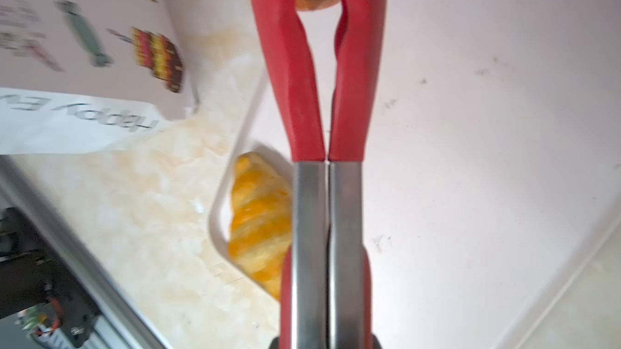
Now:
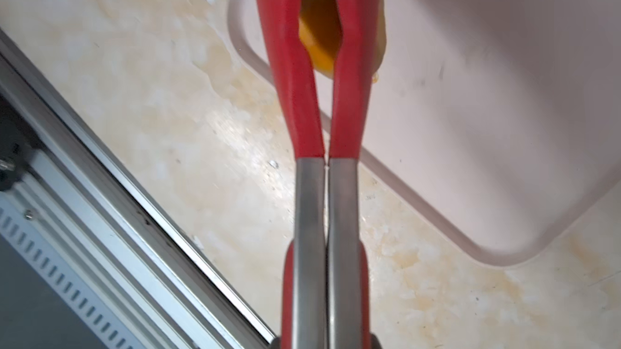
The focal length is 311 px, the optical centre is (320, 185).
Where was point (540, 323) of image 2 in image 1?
out of view
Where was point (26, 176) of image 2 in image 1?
[91, 335]
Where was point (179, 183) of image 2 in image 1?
[191, 339]
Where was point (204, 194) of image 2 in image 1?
[209, 348]
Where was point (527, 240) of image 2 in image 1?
out of view
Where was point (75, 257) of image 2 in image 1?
out of view
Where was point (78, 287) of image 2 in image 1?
out of view
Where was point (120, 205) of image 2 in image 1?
out of view
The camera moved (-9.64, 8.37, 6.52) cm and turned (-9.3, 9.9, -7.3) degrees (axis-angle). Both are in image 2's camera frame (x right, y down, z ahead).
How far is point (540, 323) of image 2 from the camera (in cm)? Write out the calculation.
Same point in image 1: out of view, so can't triangulate
Estimated depth ~ 23.3 cm
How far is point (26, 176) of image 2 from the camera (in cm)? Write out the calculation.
Same point in image 1: (91, 335)
Lens distortion: small, but non-square pixels can throw off triangulation
Estimated depth ~ 29.6 cm
